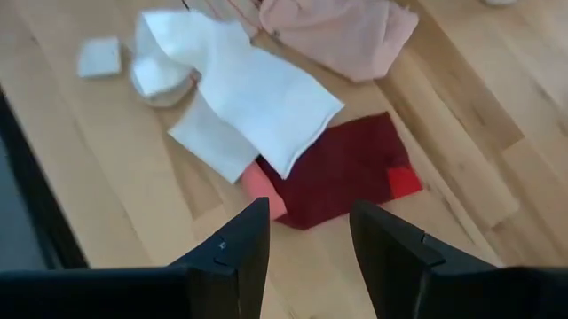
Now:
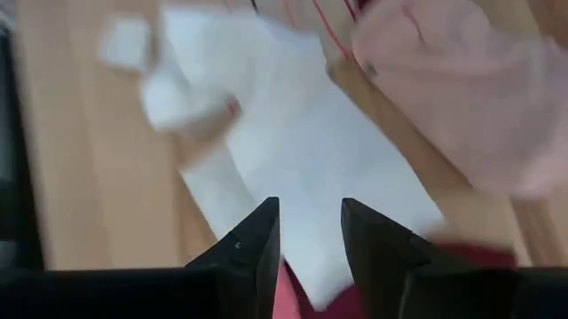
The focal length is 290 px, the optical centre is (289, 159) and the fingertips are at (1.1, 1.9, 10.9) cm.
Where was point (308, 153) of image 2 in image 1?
[253, 89]
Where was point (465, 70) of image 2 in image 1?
[327, 18]
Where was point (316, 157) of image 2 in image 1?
[258, 90]
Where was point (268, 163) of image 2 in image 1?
[229, 101]
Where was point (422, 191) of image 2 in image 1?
[326, 93]
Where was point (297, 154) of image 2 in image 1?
[246, 91]
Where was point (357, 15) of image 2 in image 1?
[258, 4]
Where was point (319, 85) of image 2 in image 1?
[246, 50]
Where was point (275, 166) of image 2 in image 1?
[234, 101]
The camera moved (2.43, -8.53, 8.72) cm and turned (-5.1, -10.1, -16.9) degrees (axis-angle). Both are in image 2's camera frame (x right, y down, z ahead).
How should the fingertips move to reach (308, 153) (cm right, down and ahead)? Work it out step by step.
Match in image 1: (253, 89)
Lens distortion: small
Corrected for the turn = (253, 89) rotated by (5.1, 10.1, 16.9) degrees = (330, 61)
Shift in y = 61 − 153 = -92 px
Pixels from centre = 61 − 159 = -98 px
Depth = (focal length × move down − pixels from centre × move ahead) / shift = (290 × (-8.53) − (-98) × 8.72) / (-92) = (-2473.7 − (-854.56)) / (-92) = -1619.14 / (-92) = 17.6 cm
Right of the camera = (x − centre x) × depth / focal length = (308 − 289) × 17.6 / 290 = 1.2 cm
Down from the camera = (y − centre y) × depth / focal length = (153 − 159) × 17.6 / 290 = -0.4 cm
Offset = (right, down, depth) − fingertips = (1.2, -0.4, 17.6) − (1.1, 1.9, 10.9) = (0.1, -2.3, 6.7) cm
Between the fingers? no
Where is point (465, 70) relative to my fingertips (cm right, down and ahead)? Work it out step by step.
Match in image 1: (327, 18)
Lens distortion: small
Corrected for the turn = (327, 18) rotated by (5.1, 10.1, 16.9) degrees = (432, 3)
Shift in y = 3 − 70 = -67 px
Pixels from centre = 3 − 159 = -156 px
Depth = (focal length × move down − pixels from centre × move ahead) / shift = (290 × (-8.53) − (-156) × 8.72) / (-67) = (-2473.7 − (-1360.32)) / (-67) = -1113.38 / (-67) = 16.6 cm
Right of the camera ≈ 10.2 cm
Down from the camera ≈ -5.2 cm
Offset = (right, down, depth) − fingertips = (10.2, -5.2, 16.6) − (1.1, 1.9, 10.9) = (9.1, -7.1, 5.7) cm
Between the fingers? no
